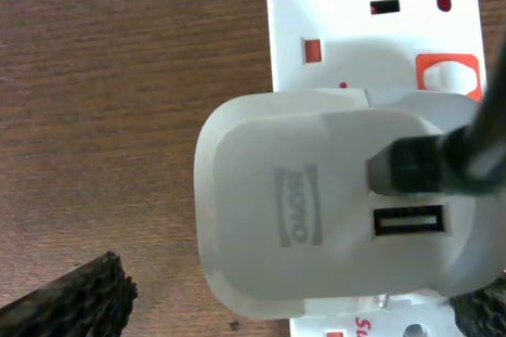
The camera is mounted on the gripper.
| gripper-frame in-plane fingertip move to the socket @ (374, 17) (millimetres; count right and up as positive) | [25, 62] |
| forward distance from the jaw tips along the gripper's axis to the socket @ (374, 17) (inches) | 1.9 |
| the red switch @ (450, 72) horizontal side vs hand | right |
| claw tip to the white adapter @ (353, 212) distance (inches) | 1.2 |
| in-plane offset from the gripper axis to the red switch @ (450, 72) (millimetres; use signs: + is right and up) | [49, 46] |
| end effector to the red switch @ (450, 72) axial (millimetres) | 39 |
